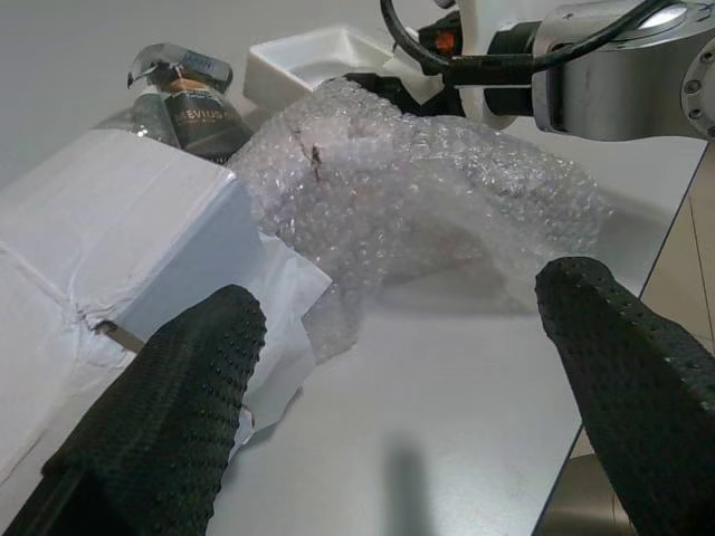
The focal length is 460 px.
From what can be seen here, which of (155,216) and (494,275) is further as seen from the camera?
(494,275)

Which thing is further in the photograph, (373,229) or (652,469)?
(373,229)

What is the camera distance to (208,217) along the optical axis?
0.401 ft

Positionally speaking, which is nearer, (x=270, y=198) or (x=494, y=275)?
(x=270, y=198)

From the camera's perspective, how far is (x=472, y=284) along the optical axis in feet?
0.737

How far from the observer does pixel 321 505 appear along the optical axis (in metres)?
0.165

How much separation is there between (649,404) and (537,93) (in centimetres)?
18.3

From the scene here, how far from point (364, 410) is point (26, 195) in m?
0.143

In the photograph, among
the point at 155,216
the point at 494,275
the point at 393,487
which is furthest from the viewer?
the point at 494,275

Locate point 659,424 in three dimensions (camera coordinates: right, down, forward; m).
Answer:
(0.041, 0.022, 0.064)

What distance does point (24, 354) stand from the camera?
0.365 ft

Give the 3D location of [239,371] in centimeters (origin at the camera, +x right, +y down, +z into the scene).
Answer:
(-2.4, 2.0, 8.9)

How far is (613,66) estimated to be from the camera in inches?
7.54

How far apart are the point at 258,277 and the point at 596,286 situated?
97 mm

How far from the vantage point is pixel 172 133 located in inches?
9.57

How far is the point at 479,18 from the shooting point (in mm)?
215

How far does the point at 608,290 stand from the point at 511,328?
137 mm

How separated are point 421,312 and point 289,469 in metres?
0.089

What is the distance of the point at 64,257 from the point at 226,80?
19.5cm

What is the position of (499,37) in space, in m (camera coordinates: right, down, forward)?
(0.067, -0.113, 0.223)

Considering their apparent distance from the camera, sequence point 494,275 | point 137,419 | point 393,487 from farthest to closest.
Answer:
1. point 494,275
2. point 393,487
3. point 137,419

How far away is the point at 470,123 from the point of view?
195mm

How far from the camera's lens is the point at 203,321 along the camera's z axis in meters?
0.080
